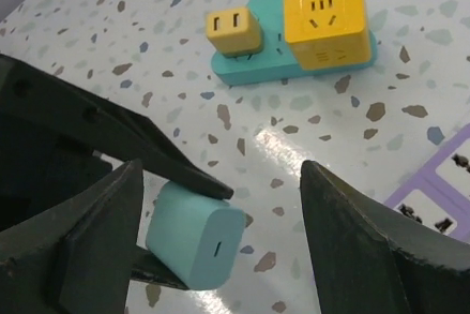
Input: To crop away whatever lies beyond the teal charger plug, on the side opposite the yellow cube socket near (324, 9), which edge of the image would you trim, left or right?
Output: left
Input: If someone said the camera shows the yellow cube socket on the gripper's left, would you disagree or agree?
Output: disagree
Input: If someone said the teal charger plug is nearer the camera than the yellow cube socket, would they be right or wrong?
Output: right
